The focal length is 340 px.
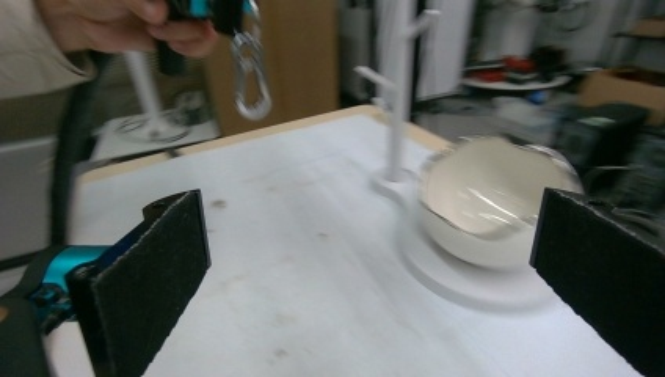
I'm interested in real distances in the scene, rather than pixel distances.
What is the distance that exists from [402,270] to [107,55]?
12.99 inches

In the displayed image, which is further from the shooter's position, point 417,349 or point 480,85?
point 480,85

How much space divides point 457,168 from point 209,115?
2260 mm

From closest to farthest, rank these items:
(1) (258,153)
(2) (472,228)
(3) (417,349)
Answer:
(3) (417,349)
(2) (472,228)
(1) (258,153)

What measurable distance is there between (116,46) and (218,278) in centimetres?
22.5

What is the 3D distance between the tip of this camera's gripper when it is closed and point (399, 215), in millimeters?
309

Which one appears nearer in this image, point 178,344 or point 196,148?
point 178,344

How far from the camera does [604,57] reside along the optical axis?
2.550 metres

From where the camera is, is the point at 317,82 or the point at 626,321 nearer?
the point at 626,321

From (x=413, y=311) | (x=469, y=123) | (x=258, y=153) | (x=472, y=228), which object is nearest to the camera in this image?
(x=413, y=311)

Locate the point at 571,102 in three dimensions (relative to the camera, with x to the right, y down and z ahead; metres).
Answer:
(1.832, -0.650, 2.586)

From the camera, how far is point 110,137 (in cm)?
230.8

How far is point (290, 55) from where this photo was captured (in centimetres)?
190.1

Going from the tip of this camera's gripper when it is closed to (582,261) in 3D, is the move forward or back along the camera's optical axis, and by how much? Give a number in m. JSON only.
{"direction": "back", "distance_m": 0.038}

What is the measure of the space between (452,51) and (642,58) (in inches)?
53.12

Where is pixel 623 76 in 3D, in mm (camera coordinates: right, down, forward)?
(1823, -699, 2118)

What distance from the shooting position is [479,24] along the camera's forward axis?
9.169ft

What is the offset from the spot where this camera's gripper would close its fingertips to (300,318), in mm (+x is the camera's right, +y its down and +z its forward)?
(-36, 106, 183)

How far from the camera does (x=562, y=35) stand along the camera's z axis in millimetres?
2886

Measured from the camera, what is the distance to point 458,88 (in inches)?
110.34

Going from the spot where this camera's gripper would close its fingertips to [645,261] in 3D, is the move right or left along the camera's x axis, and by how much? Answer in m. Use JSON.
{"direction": "right", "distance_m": 0.048}

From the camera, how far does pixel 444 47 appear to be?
2.329 meters

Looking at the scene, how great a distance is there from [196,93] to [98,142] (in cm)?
72.5

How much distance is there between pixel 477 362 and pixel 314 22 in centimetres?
194.0

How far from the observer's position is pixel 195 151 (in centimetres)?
60.2

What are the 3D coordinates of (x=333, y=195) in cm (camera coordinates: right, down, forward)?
(0.2, 1.0, 45.5)

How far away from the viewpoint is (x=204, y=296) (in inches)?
12.58
